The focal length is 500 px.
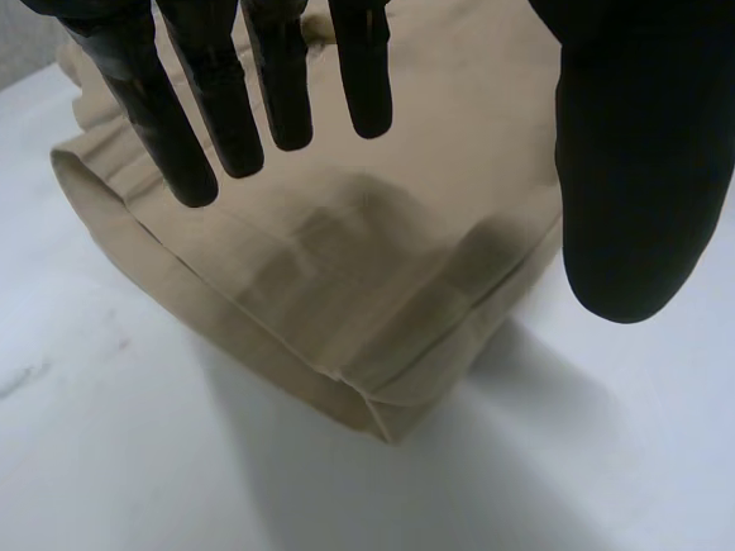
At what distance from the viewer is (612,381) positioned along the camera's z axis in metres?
0.29

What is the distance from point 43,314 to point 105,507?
164 mm

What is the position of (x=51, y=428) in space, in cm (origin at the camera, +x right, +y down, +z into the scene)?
(-20.2, 9.8, 31.5)

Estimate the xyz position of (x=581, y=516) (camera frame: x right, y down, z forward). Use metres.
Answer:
(0.108, 0.121, 0.249)

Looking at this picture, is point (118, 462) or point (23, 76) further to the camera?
point (23, 76)

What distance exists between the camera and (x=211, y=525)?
27.2 cm

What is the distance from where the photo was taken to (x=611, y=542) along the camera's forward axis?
24.0 centimetres

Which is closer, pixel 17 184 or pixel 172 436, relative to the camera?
pixel 172 436

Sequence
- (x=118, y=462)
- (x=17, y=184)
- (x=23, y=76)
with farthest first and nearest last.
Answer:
1. (x=23, y=76)
2. (x=17, y=184)
3. (x=118, y=462)

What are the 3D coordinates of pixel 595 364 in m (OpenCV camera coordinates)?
(0.135, 0.052, 0.293)

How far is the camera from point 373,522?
0.858 ft

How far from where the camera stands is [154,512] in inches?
10.98

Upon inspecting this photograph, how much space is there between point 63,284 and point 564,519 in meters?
0.38

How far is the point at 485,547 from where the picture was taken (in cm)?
24.7

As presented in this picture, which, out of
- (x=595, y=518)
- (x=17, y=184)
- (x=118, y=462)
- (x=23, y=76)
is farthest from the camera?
(x=23, y=76)

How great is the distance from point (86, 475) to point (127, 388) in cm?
5.6

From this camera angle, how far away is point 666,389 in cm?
27.9

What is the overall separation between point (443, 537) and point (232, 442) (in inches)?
5.19

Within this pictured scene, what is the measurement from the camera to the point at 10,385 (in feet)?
1.10

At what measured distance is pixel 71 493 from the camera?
0.29m

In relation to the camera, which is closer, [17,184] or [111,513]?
[111,513]

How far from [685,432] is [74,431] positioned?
359mm

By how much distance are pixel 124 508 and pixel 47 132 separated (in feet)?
1.34
